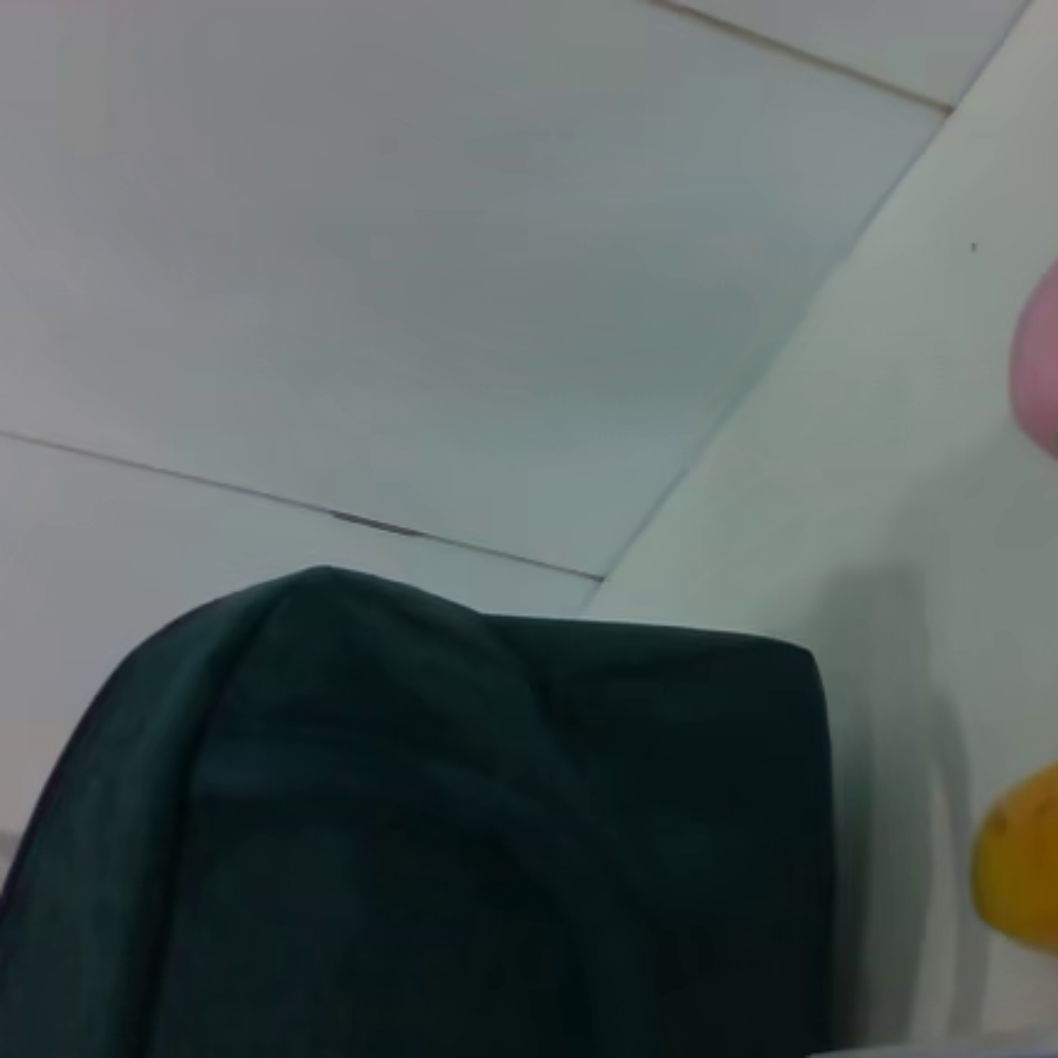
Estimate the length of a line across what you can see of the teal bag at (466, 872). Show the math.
Real size ≈ 19.3 cm
Edge pixels: (13, 872), (830, 872)
Size in the image = 830 - 13 = 817 px
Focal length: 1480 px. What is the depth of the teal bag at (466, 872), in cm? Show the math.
Depth = focal length × real size / size in the image = 1480 × 19.3 / 817 = 35.0 cm
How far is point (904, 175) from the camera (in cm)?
54.6
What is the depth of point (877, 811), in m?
0.435
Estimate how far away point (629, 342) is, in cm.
63.9
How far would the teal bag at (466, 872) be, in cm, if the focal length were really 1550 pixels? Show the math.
Depth = focal length × real size / size in the image = 1550 × 19.3 / 817 = 36.6 cm
